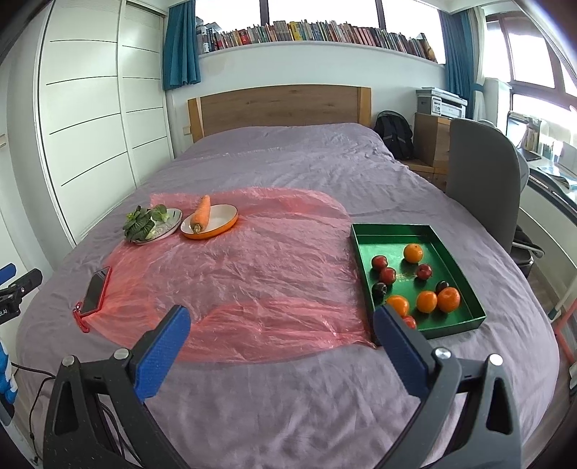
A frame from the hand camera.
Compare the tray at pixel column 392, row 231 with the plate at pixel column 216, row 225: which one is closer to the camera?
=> It looks like the tray is nearer.
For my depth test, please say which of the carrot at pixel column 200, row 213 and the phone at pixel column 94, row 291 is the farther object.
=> It's the carrot.
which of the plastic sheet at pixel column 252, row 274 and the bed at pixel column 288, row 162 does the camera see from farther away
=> The bed is further away.
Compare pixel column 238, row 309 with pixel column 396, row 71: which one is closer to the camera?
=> Pixel column 238, row 309, it seems.
